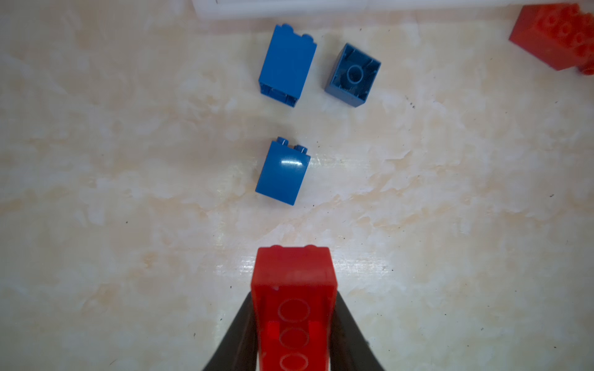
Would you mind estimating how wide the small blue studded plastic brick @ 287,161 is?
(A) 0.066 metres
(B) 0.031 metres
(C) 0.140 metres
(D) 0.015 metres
(B) 0.031 metres

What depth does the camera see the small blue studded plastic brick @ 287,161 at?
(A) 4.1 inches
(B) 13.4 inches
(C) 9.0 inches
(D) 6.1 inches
(D) 6.1 inches

